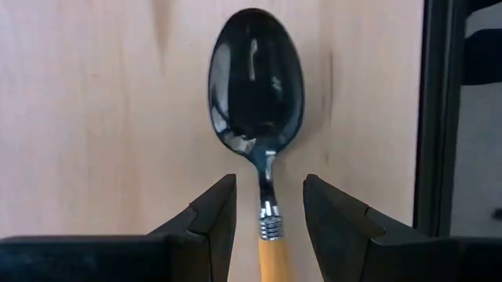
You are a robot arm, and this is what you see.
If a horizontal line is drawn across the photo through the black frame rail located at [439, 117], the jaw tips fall below it.
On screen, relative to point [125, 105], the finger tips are lower.
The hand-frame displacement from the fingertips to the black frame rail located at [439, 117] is 9 cm to the right, 2 cm up and 3 cm forward.
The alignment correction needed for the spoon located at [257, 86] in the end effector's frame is 1 cm to the left and 4 cm up.
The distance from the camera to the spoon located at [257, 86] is 10 cm.
